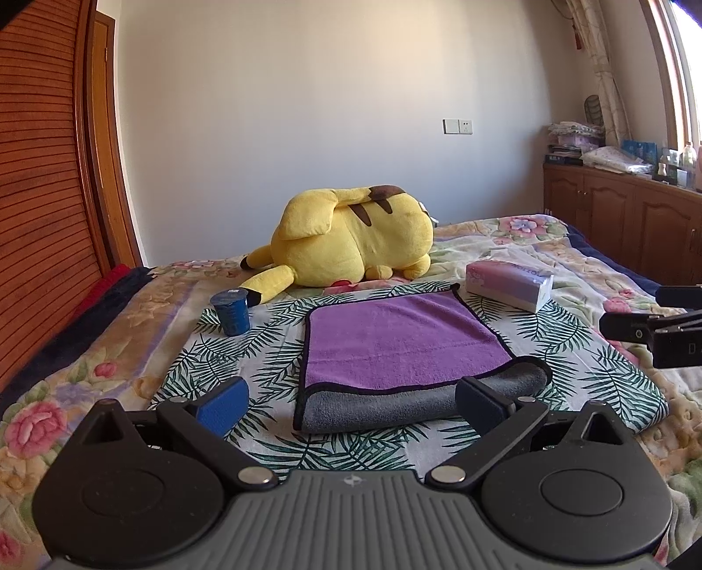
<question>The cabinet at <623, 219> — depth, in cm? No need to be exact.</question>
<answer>108 cm</answer>
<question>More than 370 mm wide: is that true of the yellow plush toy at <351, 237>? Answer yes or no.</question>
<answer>no</answer>
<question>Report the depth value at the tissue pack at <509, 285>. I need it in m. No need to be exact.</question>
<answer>0.53 m</answer>
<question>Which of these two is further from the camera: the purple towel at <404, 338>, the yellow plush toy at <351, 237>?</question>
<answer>the yellow plush toy</answer>
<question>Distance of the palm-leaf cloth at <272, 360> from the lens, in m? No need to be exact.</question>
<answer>0.46 m</answer>
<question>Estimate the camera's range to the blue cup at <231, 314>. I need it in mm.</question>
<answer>514 mm</answer>
